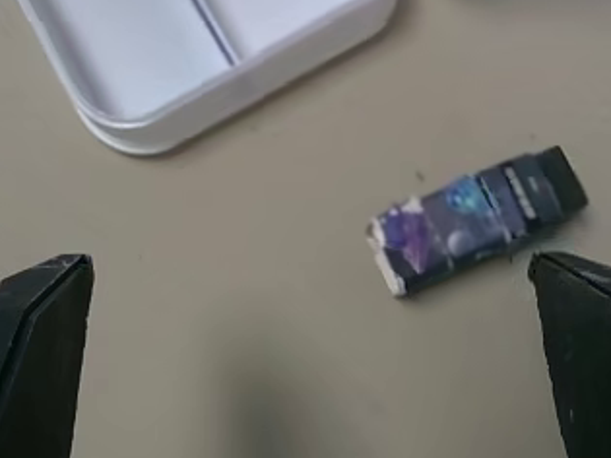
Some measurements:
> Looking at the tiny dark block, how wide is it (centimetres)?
I'd put it at 1.8cm.
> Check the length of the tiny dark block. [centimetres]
That's around 4.5cm.
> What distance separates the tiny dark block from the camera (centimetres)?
Roughly 15.9cm.
